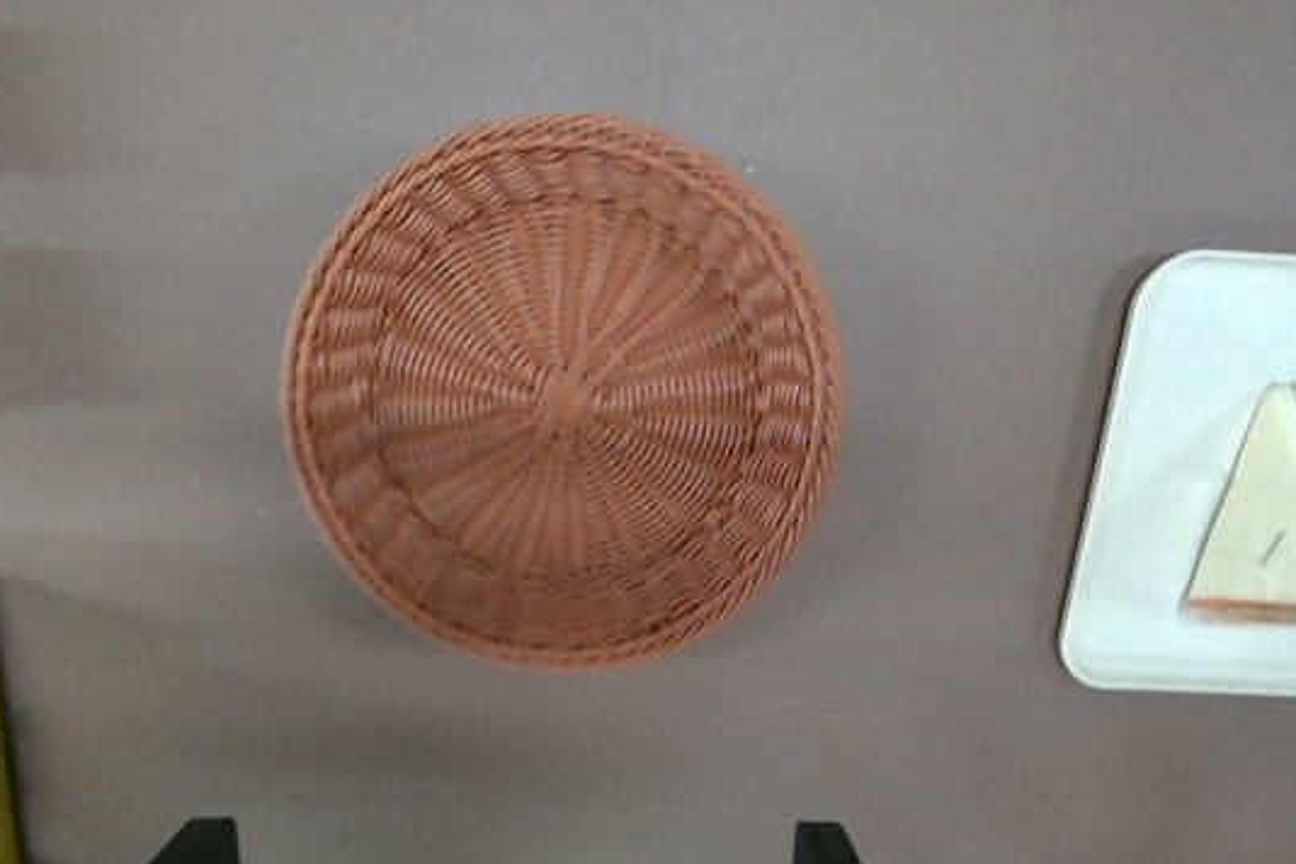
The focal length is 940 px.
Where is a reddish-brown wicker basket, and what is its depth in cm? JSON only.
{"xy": [564, 389], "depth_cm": 53.1}
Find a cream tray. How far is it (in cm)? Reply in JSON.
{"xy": [1207, 423], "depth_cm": 55.1}
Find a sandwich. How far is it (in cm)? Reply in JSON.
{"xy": [1277, 525], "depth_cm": 52.1}
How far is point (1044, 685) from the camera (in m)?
0.60
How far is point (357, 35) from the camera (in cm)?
49.1
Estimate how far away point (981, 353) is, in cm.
54.1
